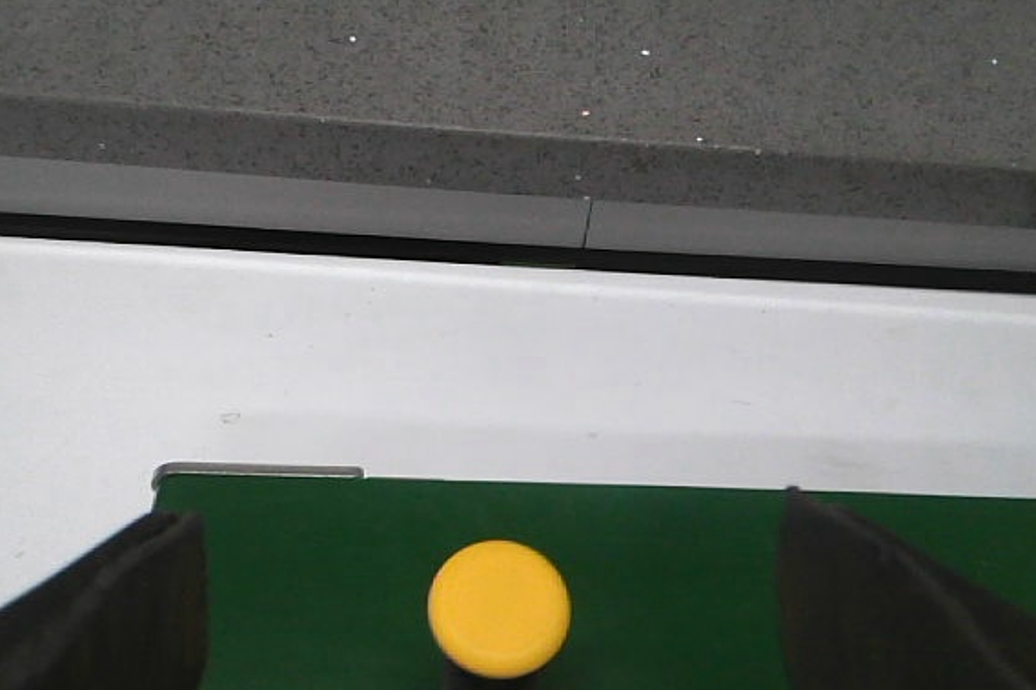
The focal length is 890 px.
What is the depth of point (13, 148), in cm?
46.9
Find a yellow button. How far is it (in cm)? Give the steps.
Position in the image: (497, 601)
Opposite edges: (428, 609), (568, 609)
Span in the image = 568 - 428 = 140 px
Physical span ~ 4.0 cm
Distance = focal length * physical span / span in the image = 890 * 4.0 / 140 = 25.4 cm
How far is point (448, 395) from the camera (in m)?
0.459
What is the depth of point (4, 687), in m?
0.073
